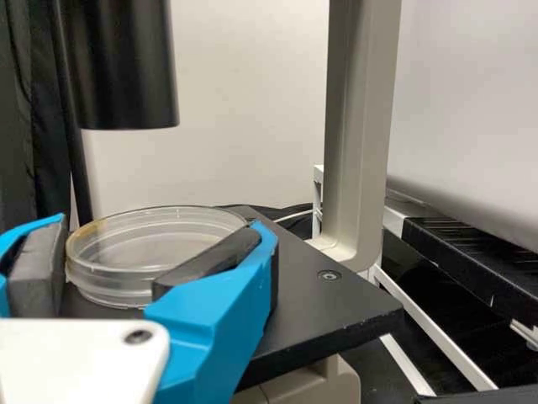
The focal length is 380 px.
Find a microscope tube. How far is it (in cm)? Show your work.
Pixel: (127, 68)
Edges: (72, 67), (172, 59)
Size in pixels = √((172 - 72)² + (67 - 59)²) = 100 px
Real size ≈ 4.0 cm
Distance from the camera = focal length × real size / size in pixels = 380 × 4.0 / 100 = 15.2 cm
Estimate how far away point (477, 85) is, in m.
0.266
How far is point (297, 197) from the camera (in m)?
1.040
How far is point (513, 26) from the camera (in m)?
0.233
